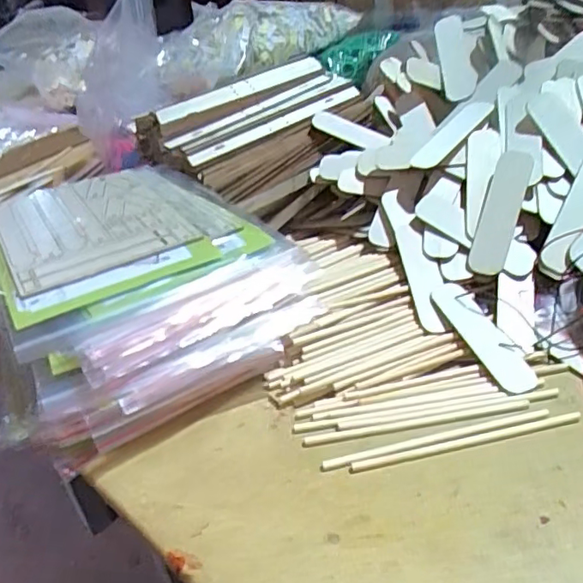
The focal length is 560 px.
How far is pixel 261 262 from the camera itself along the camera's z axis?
0.405m

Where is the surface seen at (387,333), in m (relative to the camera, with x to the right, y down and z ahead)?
(0.073, 0.032, 0.428)

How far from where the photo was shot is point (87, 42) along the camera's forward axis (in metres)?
0.997

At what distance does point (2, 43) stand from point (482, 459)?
1005mm

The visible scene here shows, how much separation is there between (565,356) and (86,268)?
348mm

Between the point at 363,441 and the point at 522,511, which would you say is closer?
the point at 522,511

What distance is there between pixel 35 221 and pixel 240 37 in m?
0.450

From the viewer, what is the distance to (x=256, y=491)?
0.340 metres

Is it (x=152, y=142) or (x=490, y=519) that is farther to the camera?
(x=152, y=142)

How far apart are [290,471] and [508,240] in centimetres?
25.1

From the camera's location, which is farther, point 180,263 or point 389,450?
point 180,263

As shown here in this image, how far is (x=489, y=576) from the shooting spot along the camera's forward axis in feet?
0.935

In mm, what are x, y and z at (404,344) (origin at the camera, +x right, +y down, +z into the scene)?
(84, 39, 420)

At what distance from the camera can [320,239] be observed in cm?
55.4

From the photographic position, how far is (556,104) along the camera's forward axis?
0.494 metres

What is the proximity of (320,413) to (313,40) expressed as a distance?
0.651 metres

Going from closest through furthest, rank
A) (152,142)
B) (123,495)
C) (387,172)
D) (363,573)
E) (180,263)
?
(363,573) → (123,495) → (180,263) → (387,172) → (152,142)

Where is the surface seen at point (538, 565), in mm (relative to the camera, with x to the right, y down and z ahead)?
(127, 140, 288)

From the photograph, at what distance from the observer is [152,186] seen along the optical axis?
0.500 meters

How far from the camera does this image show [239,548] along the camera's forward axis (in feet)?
1.015

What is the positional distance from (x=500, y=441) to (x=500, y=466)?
0.020 meters

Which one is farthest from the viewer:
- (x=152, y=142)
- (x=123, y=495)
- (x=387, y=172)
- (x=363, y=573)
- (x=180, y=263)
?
(x=152, y=142)

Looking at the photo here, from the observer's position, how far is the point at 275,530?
0.318 m
